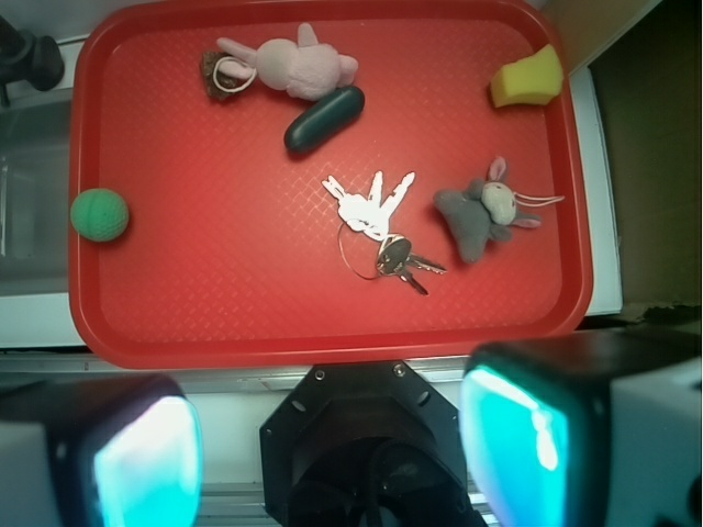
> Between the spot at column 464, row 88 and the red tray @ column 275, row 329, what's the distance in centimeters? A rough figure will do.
approximately 26 cm
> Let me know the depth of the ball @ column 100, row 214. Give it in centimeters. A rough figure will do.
approximately 25 cm
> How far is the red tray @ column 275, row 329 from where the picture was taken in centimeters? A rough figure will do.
approximately 29 cm
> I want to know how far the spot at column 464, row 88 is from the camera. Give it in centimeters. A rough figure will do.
approximately 30 cm
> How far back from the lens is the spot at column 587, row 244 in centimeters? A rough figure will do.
approximately 28 cm
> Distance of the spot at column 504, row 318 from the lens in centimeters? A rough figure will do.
approximately 29 cm
